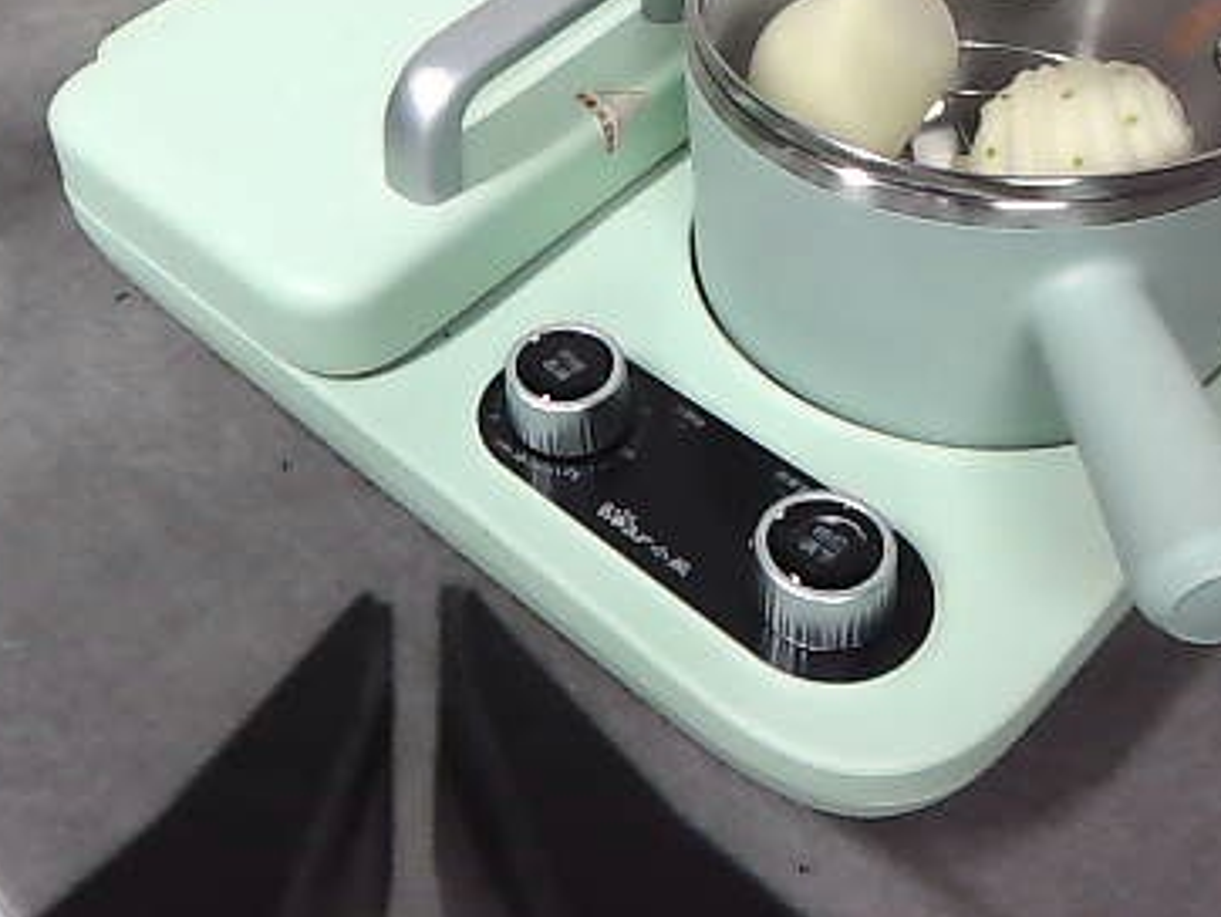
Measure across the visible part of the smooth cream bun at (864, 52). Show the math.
Physical span: about 4.9 cm
Endpoints: (785, 9), (942, 94)
Apparent span = sqrt((942 - 785)^2 + (94 - 9)^2) = 179 px
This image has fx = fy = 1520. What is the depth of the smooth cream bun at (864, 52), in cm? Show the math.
Depth = focal length * physical span / apparent span = 1520 * 4.9 / 179 = 41.6 cm
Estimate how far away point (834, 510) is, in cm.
36.8
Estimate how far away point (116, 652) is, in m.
0.454
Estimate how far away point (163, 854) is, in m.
0.082
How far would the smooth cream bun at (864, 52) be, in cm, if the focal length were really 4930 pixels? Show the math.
Depth = focal length * physical span / apparent span = 4930 * 4.9 / 179 = 135.0 cm
